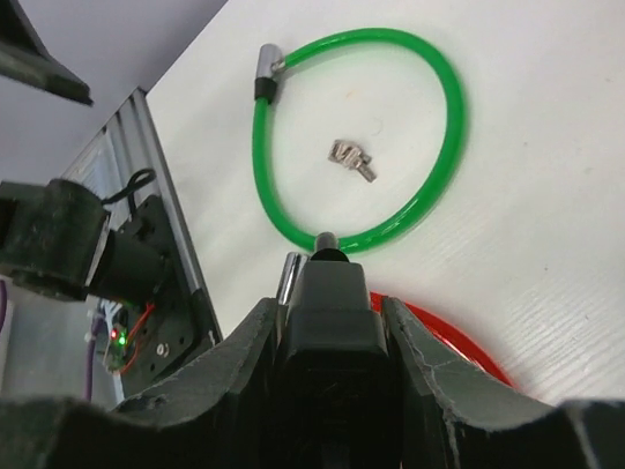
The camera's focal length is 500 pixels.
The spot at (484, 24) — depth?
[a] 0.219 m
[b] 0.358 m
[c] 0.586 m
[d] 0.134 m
b
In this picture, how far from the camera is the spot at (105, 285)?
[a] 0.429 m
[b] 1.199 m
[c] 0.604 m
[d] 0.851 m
a
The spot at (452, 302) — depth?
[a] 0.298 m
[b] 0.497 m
a
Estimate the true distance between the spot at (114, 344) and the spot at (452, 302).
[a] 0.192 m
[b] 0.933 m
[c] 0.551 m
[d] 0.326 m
d
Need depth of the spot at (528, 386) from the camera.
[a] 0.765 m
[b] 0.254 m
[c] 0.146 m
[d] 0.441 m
b
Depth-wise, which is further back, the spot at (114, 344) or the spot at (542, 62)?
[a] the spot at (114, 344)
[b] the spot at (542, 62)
a
